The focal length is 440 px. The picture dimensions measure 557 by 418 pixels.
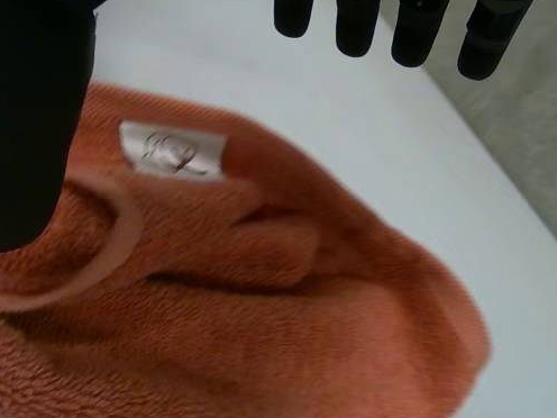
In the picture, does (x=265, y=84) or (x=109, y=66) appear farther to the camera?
(x=265, y=84)

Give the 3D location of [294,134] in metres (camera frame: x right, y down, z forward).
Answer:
(0.012, -0.056, 0.332)

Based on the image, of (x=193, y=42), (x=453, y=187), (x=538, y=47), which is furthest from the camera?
(x=538, y=47)

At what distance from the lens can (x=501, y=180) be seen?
1.773ft

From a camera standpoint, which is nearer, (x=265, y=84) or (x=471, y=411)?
(x=471, y=411)

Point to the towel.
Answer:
[254,328]

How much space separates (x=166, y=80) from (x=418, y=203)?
0.223 m

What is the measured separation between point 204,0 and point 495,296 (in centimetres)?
34.9

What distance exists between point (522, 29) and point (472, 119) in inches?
4.77

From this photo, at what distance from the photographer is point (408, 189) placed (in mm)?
379

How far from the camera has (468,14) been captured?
1.986 ft

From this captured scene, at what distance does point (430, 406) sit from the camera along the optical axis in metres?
0.219

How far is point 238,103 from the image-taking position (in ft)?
1.035

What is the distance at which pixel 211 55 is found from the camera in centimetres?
33.7

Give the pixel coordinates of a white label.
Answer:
(172,151)

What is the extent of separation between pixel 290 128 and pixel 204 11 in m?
0.137

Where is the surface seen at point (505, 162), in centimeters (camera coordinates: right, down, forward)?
(29.2, -6.0, 56.9)

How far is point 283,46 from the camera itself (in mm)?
419

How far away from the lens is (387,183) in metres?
0.365
